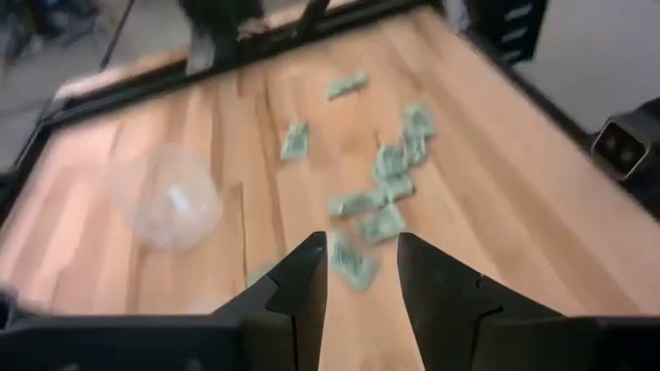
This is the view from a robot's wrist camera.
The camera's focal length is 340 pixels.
Operator: What depth would a depth sensor at the camera report for the spot at (568, 291)?
[A] 83.6 centimetres [B] 46.7 centimetres [C] 14.5 centimetres [D] 26.1 centimetres
Robot: D
Operator: How far into the scene is the spot at (348, 178), counting from the camera?
[A] 57.7 centimetres [B] 131.9 centimetres [C] 38.2 centimetres [D] 87.2 centimetres
Robot: C
Operator: Say whether the spot at (337, 162) is located less than 90 centimetres from the camera that shot this.
[A] Yes [B] No
Robot: A
